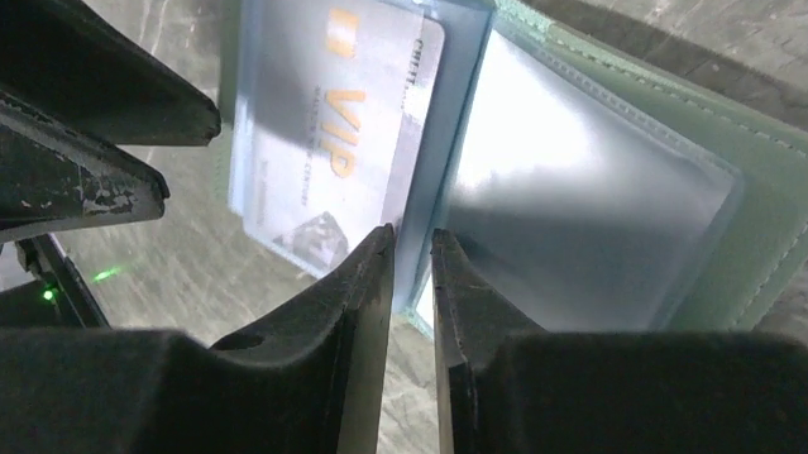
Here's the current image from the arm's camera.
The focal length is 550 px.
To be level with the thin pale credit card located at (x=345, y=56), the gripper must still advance 0.032 m.
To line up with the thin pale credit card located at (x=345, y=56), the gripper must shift left.
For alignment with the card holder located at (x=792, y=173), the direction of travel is right.
